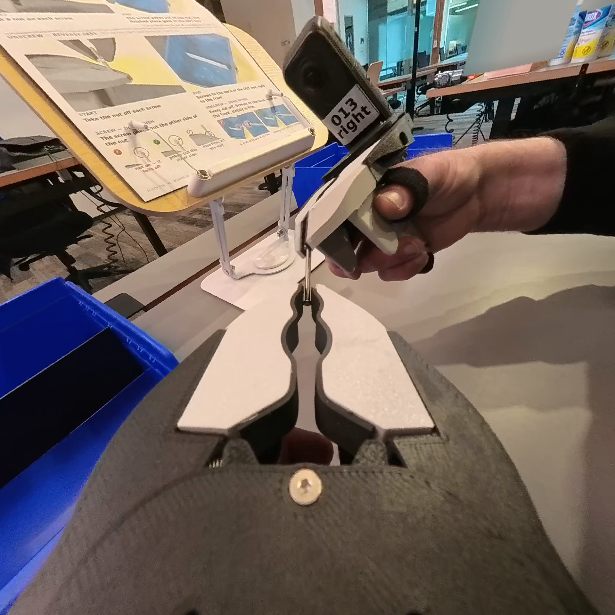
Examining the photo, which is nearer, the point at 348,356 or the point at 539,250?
the point at 348,356

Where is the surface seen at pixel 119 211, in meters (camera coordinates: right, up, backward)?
(-2.778, 1.416, -3.822)

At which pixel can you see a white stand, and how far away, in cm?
(250, 163), 30.6 cm

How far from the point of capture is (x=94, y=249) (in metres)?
2.823

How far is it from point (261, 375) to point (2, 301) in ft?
11.032

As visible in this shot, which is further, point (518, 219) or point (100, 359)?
point (100, 359)

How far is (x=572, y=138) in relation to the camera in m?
0.208

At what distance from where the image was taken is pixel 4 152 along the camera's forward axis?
3.998ft

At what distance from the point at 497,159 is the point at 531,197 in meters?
0.045

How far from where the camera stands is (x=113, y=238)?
9.579 feet

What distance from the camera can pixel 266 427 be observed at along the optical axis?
6.7 centimetres

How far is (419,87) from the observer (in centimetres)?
412.1

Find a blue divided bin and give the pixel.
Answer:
(66,349)

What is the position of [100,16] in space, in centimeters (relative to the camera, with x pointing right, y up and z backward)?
(-24.1, 33.9, -30.1)

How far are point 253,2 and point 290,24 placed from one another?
80.4 centimetres

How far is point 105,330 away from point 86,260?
121.94 inches

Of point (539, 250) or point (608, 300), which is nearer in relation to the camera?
point (608, 300)

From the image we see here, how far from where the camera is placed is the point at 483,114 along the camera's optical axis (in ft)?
8.563

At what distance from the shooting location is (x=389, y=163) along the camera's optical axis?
163 mm
